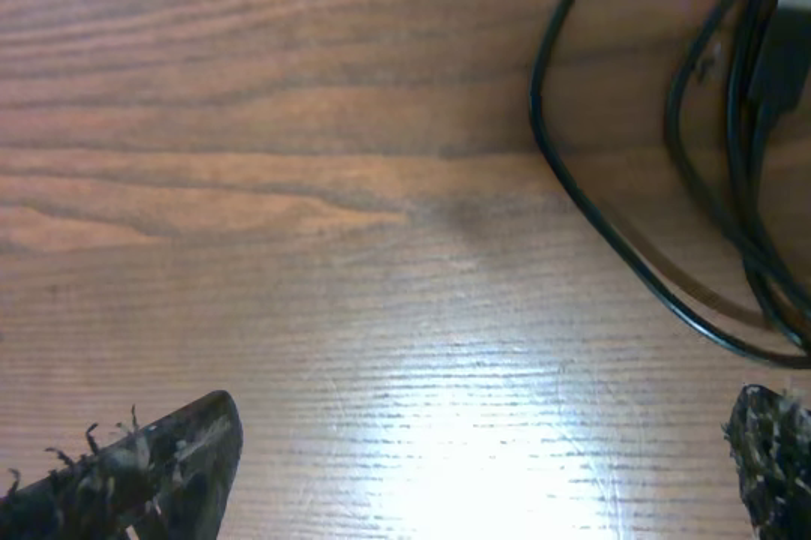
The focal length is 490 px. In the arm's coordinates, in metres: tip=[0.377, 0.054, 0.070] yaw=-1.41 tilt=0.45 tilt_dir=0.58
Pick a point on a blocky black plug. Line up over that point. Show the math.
Blocky black plug: pixel (781, 44)
Spot straight below the gripper: (518, 362)
Error right in the image ≈ 0.077 m
Error up in the image ≈ 0.100 m
Image right, in the arm's axes = (cos(yaw), sin(yaw)) = (cos(-1.41), sin(-1.41)) = (0.160, -0.987)
Image up, in the arm's axes = (-sin(yaw), cos(yaw)) = (0.987, 0.160)
Move = error right · image right + error up · image up = 0.077 · (0.160, -0.987) + 0.100 · (0.987, 0.160) = (0.111, -0.060) m
Target = tip + move = (0.377, 0.054) + (0.111, -0.060) = (0.488, -0.006) m
Length of the move = √(0.111² + (-0.060)²) = 0.126 m
Lined up to begin with (within 0.02 m)? 0.126 ≥ 0.02, so no
